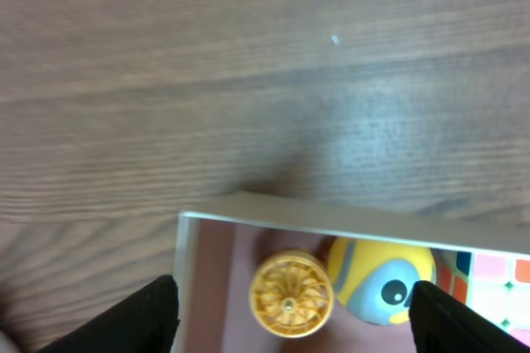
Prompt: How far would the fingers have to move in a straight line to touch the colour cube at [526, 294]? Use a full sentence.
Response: The straight-line distance between the gripper tips and the colour cube at [526, 294] is 12.4 cm.

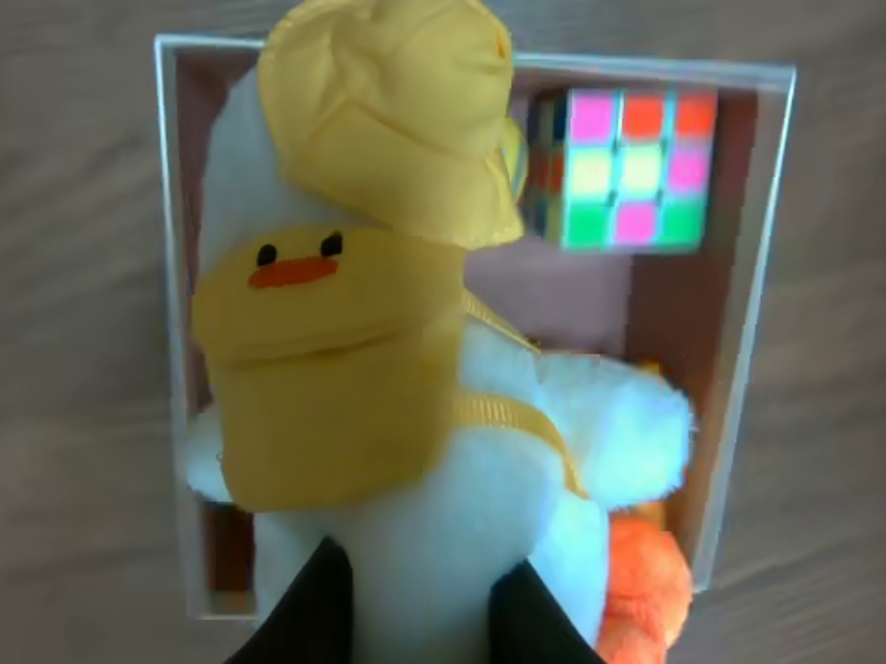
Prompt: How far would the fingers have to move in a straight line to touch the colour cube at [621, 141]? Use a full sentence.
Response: The straight-line distance between the gripper tips and the colour cube at [621, 141] is 17.2 cm.

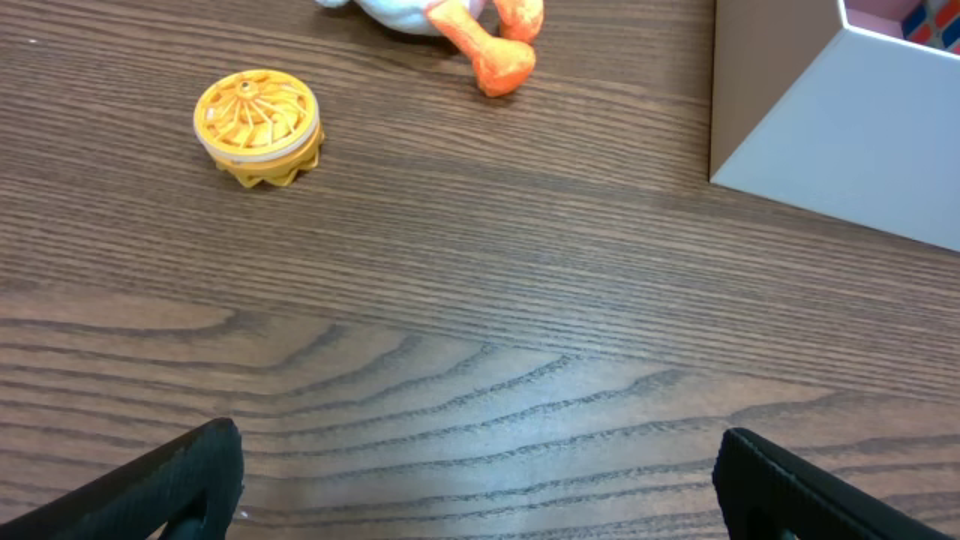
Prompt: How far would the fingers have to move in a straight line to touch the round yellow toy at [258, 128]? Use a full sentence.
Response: The straight-line distance between the gripper tips and the round yellow toy at [258, 128] is 16.9 cm.

